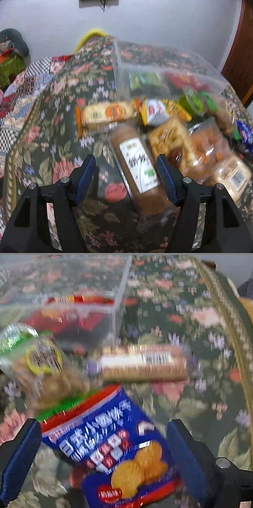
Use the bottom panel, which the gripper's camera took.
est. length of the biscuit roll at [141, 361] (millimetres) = 114
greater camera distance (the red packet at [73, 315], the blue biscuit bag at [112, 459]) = red packet
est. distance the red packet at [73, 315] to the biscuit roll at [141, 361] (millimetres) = 87
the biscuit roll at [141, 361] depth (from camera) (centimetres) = 20.7
